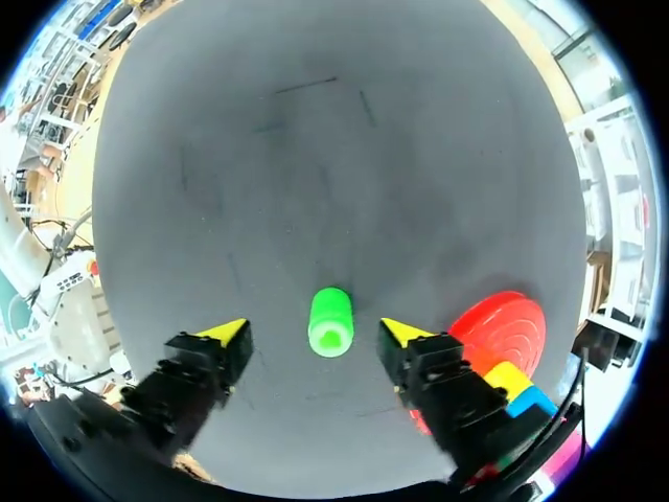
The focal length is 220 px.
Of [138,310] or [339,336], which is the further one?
[138,310]

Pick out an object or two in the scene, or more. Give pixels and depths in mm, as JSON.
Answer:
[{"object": "green cylinder", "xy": [330, 321], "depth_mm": 103}]

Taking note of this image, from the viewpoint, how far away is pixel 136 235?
0.552ft

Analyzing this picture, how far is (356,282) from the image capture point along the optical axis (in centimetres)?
15.5

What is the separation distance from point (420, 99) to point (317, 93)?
8.6 centimetres

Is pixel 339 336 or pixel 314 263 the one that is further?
pixel 314 263

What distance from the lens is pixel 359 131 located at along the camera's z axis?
0.148m

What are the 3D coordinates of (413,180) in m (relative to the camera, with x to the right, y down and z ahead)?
(0.066, -0.047, 0.147)

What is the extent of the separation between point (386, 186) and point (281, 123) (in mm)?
93

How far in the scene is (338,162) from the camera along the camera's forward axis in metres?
0.151

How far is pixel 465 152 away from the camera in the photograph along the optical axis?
0.141 meters

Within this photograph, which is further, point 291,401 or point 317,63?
point 291,401

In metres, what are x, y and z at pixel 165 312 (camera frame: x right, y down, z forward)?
(-0.156, 0.067, 0.172)

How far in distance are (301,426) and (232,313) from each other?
0.468ft

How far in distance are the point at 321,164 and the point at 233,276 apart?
0.353ft

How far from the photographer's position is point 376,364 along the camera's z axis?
159 millimetres

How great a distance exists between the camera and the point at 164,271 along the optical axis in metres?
0.168

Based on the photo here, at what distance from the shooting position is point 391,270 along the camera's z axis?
0.153 m
